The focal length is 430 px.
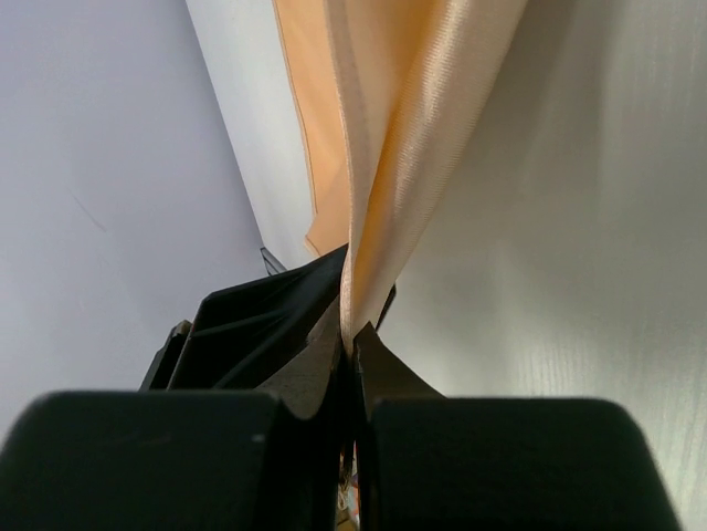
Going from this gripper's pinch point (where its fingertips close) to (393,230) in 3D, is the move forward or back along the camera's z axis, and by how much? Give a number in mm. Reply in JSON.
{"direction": "back", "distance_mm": 28}

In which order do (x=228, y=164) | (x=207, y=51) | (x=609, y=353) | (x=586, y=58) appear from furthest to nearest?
(x=228, y=164) → (x=207, y=51) → (x=609, y=353) → (x=586, y=58)

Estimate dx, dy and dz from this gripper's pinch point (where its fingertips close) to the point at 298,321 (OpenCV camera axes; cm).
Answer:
(-1.9, 0.4, 1.6)

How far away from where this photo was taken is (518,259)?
0.16 metres

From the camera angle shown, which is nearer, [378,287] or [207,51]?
[378,287]

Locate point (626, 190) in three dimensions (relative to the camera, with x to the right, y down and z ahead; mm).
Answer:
(71, -19, 112)

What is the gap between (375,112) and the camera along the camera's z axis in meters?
0.11

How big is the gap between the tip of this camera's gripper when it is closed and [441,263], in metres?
0.08

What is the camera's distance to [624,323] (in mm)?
128

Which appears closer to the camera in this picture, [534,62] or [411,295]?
[534,62]

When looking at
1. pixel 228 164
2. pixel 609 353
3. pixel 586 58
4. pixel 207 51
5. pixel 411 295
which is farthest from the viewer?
pixel 228 164

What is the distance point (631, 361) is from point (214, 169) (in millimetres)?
641

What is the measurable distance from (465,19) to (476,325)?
0.14 metres

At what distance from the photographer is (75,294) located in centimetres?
62.8

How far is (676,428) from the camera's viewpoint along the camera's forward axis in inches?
4.91

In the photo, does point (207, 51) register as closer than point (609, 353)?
No

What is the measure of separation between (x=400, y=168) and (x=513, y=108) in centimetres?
4.9

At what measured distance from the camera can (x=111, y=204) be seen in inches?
24.32

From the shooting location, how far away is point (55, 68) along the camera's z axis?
0.55 meters

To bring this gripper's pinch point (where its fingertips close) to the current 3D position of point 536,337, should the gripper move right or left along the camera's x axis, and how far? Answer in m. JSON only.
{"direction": "right", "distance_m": 0.073}

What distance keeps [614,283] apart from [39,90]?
2.228 ft

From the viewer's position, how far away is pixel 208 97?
0.64 meters

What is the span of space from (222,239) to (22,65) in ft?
1.09

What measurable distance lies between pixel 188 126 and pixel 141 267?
8.80 inches

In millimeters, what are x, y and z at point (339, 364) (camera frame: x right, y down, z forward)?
(-4, 23, 99)

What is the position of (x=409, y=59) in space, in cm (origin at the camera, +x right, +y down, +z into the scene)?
(1.4, -5.3, 11.2)

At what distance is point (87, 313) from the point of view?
0.64 m
